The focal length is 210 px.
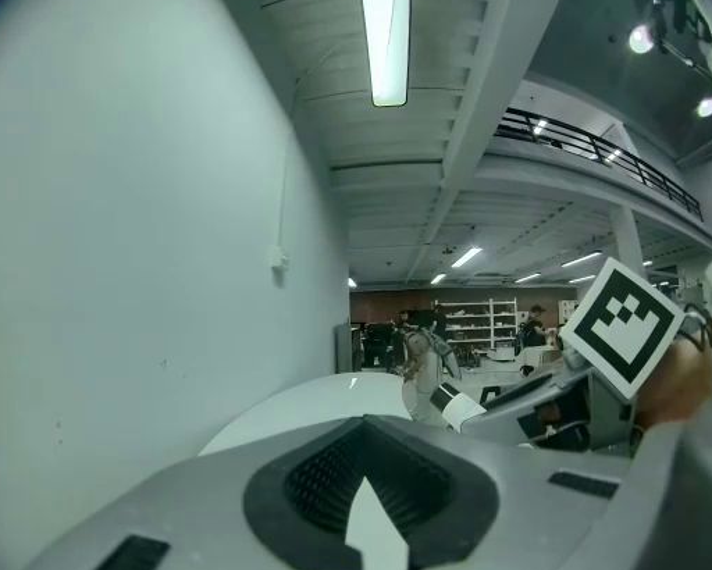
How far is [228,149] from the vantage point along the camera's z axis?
58.3cm

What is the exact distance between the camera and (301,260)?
1.195m

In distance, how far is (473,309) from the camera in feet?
15.567

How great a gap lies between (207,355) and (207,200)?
1.397ft

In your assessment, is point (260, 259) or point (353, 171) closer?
point (260, 259)

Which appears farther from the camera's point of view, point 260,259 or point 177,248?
point 260,259

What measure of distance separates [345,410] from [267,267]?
24.77 inches

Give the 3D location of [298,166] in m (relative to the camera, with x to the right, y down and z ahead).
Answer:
(-0.343, -0.719, 1.180)

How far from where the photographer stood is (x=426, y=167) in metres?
1.930

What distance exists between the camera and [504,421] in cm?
12.0

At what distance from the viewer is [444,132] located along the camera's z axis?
4.986 feet

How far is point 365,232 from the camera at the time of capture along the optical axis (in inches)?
138.26

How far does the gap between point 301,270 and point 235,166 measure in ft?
2.144

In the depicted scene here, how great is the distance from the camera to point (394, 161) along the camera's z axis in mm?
1937

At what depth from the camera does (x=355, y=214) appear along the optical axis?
2976 millimetres

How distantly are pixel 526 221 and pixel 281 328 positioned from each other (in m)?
3.961

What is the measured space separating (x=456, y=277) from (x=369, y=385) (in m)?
4.629

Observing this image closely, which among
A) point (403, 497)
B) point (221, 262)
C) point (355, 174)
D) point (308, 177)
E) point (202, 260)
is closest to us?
point (403, 497)

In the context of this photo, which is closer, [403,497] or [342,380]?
[403,497]

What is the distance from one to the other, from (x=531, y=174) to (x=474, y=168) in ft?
2.348

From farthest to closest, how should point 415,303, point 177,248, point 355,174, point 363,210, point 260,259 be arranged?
1. point 415,303
2. point 363,210
3. point 355,174
4. point 260,259
5. point 177,248

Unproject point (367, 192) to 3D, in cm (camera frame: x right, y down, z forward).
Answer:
(13.7, -111.8, 246.6)

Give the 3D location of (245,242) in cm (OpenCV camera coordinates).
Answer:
(-38.4, -15.5, 69.2)
